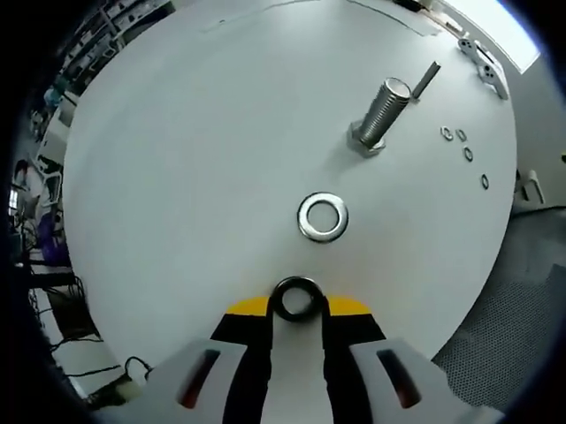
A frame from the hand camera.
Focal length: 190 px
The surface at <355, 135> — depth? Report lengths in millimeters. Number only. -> 133
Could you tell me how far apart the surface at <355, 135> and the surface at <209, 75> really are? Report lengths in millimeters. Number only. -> 184
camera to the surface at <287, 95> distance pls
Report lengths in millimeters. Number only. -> 151
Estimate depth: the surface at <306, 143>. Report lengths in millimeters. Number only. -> 143
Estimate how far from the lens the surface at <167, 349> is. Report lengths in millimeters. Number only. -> 118
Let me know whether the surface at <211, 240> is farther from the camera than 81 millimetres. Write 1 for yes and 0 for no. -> 1
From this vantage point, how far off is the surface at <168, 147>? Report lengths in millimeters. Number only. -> 146
